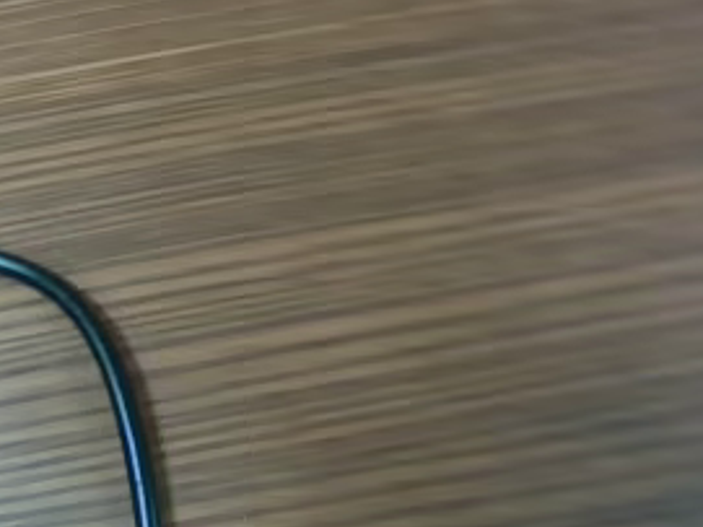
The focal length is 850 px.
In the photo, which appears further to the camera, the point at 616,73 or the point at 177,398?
the point at 616,73

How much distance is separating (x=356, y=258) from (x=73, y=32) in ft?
0.20

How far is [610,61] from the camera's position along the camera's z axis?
0.15 metres

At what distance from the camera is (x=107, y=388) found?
0.363 feet

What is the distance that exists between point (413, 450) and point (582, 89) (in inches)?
2.55

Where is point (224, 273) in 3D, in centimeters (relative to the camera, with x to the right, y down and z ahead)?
(-1.8, 0.1, 12.1)

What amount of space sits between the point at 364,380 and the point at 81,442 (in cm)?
4.0

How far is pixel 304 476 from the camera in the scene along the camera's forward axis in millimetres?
111

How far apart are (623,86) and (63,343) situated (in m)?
0.10

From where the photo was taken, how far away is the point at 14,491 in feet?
0.34

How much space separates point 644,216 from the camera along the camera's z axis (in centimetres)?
13.6

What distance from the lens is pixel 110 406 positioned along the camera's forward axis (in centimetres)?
11.0

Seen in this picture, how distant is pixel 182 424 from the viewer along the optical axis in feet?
0.36

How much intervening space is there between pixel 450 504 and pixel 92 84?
8.3cm

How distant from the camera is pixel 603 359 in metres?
0.12

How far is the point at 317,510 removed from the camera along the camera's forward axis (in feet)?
0.36

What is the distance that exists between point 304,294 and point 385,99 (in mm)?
36

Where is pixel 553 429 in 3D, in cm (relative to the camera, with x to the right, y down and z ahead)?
(2.6, 2.2, 11.9)

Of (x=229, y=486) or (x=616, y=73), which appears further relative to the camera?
(x=616, y=73)

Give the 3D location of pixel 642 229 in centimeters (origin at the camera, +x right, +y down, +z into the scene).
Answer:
(4.1, -0.4, 13.5)
